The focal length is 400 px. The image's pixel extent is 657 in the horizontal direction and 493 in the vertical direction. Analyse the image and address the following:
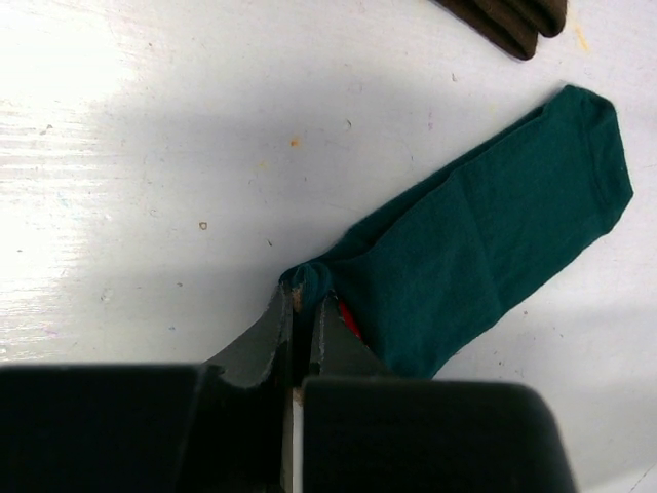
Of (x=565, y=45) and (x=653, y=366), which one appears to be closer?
(x=565, y=45)

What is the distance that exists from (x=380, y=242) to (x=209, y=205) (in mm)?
68

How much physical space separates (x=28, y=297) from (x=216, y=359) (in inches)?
3.27

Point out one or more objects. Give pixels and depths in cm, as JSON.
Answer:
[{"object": "dark teal sock", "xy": [482, 241], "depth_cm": 18.4}]

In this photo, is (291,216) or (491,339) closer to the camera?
(291,216)

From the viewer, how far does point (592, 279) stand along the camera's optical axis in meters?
0.232

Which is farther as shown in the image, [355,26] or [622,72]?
[622,72]

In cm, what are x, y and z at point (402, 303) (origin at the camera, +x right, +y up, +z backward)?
(3.3, -2.4, -17.4)

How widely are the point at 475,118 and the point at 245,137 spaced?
9.7 cm

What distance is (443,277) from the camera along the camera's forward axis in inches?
7.10

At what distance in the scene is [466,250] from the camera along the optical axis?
181mm

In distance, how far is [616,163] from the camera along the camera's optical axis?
8.00 inches

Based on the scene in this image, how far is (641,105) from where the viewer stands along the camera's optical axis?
204 millimetres

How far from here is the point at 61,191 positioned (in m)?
0.120

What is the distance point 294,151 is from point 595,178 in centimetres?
16.0

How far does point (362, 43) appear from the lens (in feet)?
0.464

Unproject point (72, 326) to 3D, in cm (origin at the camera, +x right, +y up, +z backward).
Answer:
(-8.5, -2.6, -13.3)

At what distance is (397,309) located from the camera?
0.570 feet
